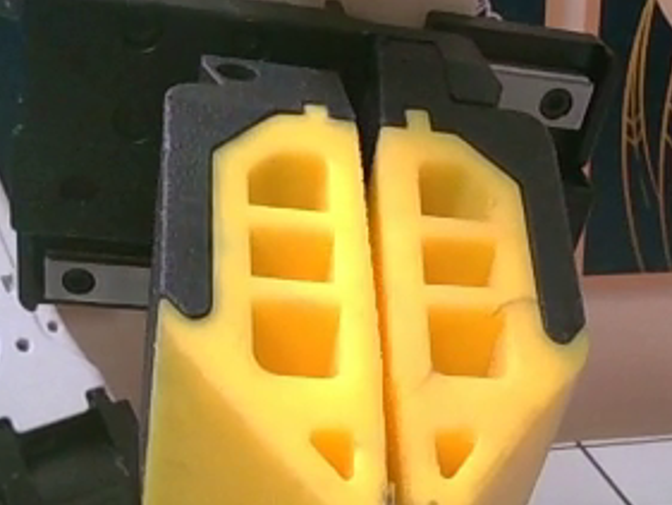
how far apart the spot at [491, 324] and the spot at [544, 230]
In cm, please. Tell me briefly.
From the spot at [491, 324] to the spot at [544, 230] it is 1.7 centimetres.
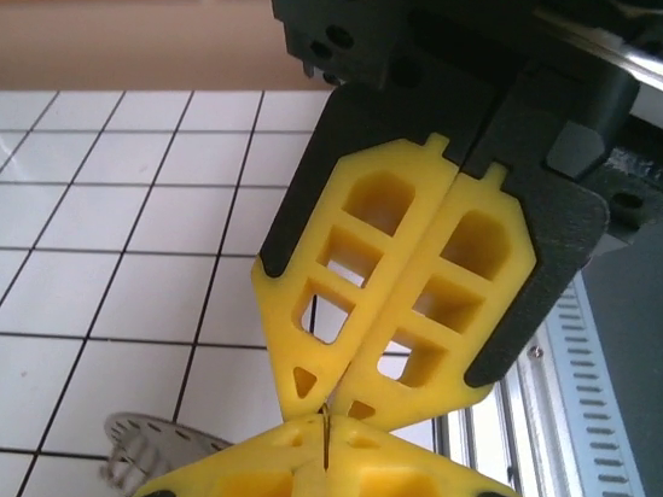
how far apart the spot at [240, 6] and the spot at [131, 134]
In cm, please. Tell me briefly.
From the spot at [240, 6] to the spot at [131, 134] it is 22.4 centimetres.
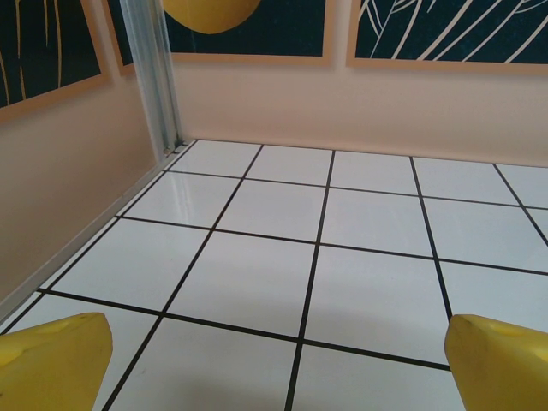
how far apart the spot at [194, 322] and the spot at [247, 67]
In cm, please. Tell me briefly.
From the spot at [194, 322] to the spot at [247, 67] it is 36.1 centimetres.
